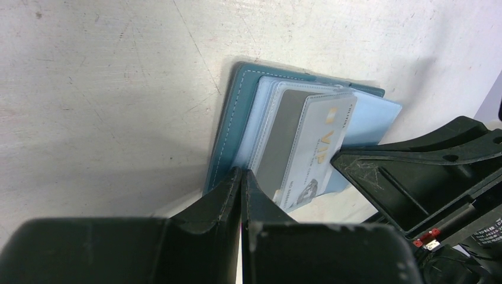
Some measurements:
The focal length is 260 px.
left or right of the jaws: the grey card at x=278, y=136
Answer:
right
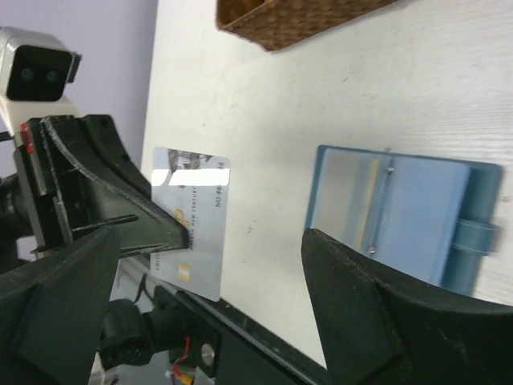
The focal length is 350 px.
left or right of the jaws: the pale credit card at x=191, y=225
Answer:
left
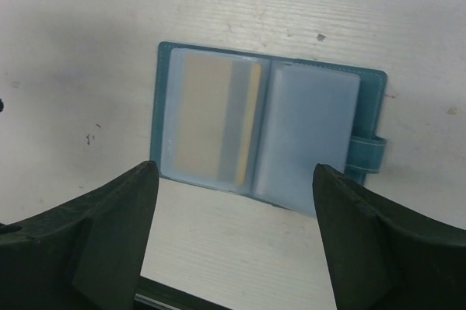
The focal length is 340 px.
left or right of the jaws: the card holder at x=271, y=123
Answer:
right
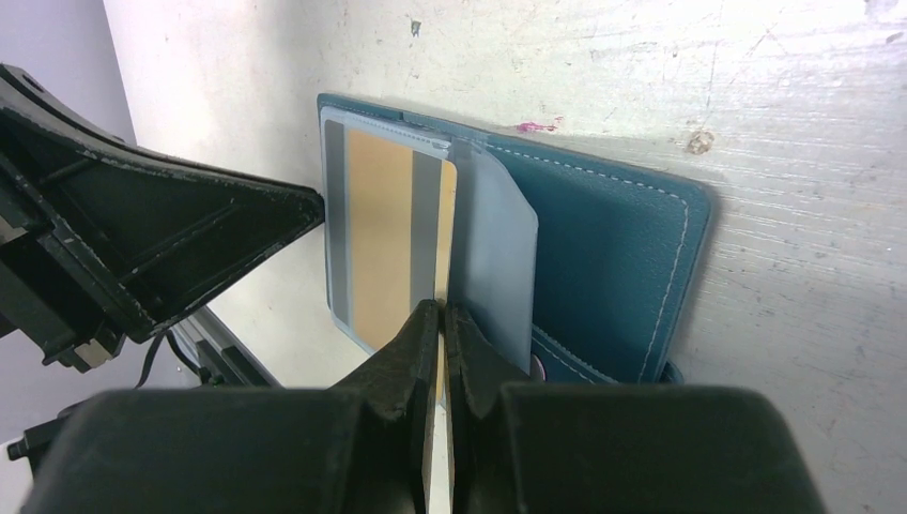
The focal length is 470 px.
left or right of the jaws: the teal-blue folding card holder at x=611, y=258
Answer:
right
